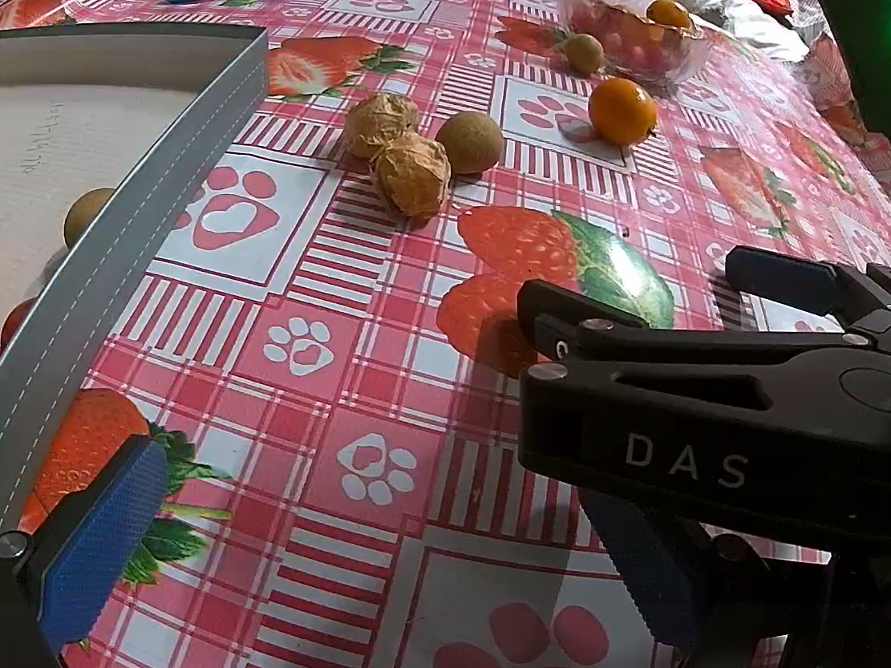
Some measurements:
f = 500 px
Estimate the distance that separates the pale papery husk at (x=413, y=168) and the shallow white-floored tray at (x=12, y=154).
a: 18.2 cm
b: 36.8 cm
a

How wide do my fingers need to spread to hold the pale papery husk at (x=413, y=168)?
a: 0.9 cm
b: 2.7 cm
c: 1.6 cm
d: 0.6 cm
b

